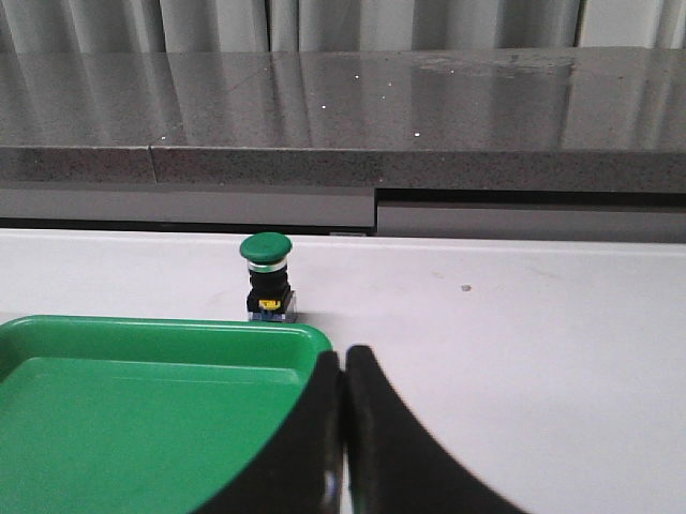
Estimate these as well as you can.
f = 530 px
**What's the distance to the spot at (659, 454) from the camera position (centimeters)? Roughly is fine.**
31 centimeters

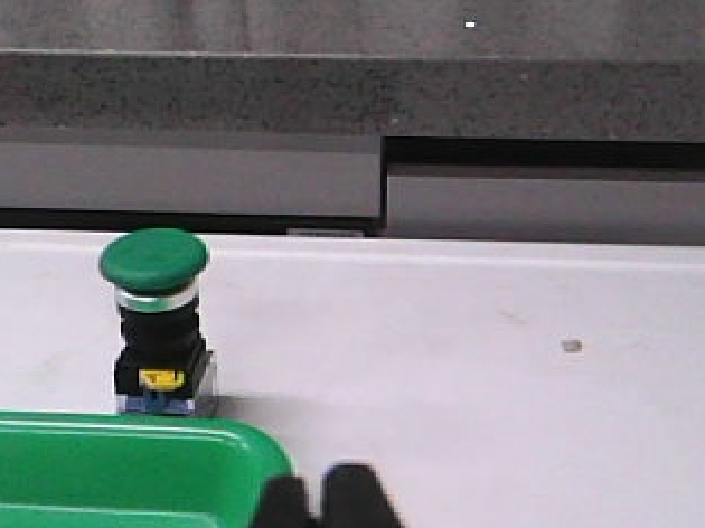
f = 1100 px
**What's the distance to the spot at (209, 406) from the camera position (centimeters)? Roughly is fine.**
42 centimeters

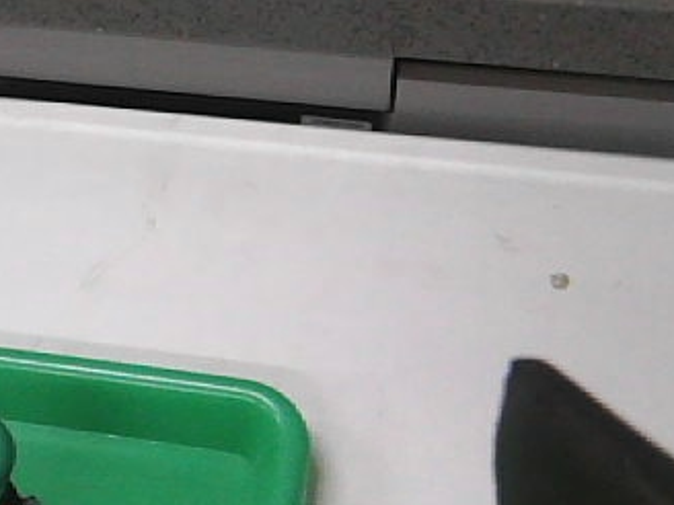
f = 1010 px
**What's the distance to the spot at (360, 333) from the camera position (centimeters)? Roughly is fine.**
46 centimeters

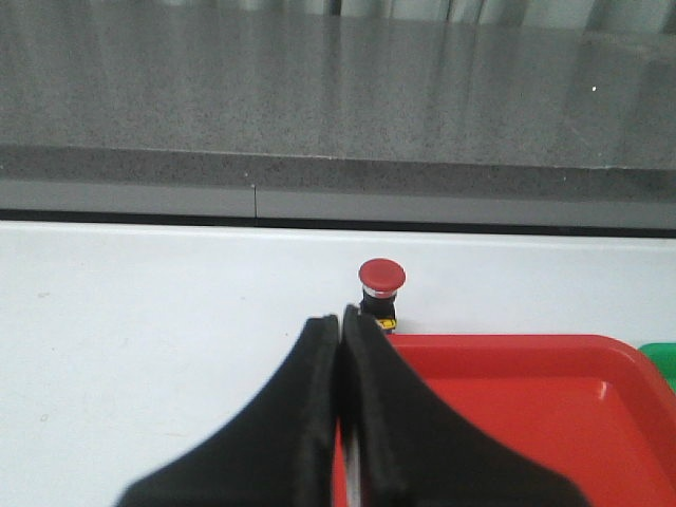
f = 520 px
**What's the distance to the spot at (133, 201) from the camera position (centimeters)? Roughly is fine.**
58 centimeters

